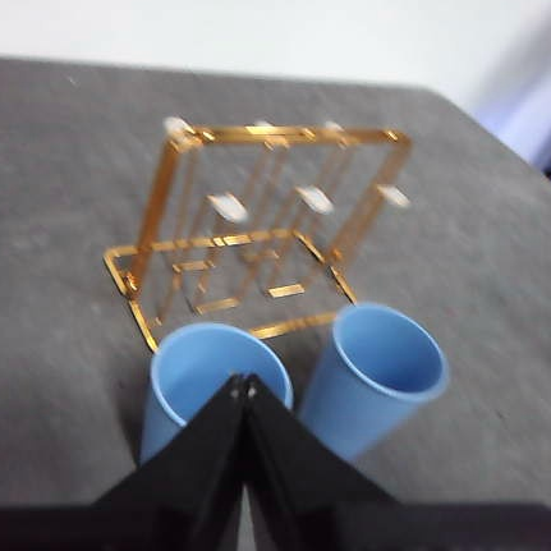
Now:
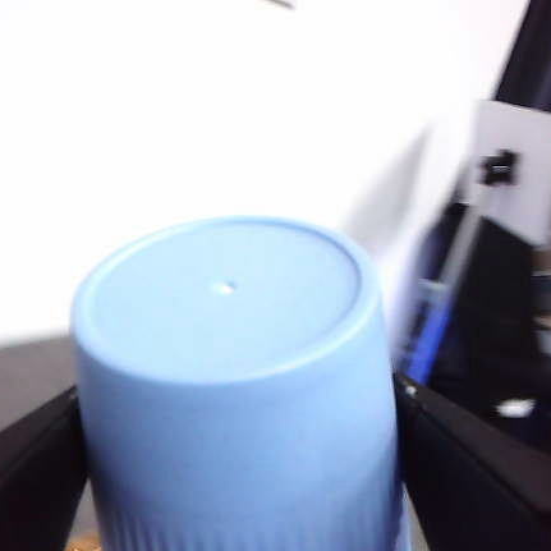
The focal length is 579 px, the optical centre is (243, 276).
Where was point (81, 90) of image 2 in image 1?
out of view
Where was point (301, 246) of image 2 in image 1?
out of view
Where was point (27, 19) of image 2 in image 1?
out of view
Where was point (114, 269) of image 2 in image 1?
out of view
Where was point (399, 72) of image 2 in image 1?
out of view
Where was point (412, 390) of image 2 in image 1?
on the gripper
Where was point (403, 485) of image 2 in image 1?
on the gripper
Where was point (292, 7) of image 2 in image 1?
out of view
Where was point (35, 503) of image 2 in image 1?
on the gripper
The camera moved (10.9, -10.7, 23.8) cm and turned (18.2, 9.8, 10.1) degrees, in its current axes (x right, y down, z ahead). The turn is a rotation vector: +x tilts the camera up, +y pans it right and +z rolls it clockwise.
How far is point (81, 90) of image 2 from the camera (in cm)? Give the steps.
Match in image 1: out of view, so can't triangulate
Depth ≈ 66.5 cm
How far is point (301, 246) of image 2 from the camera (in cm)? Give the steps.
Match in image 1: out of view, so can't triangulate
Depth ≈ 11.1 cm
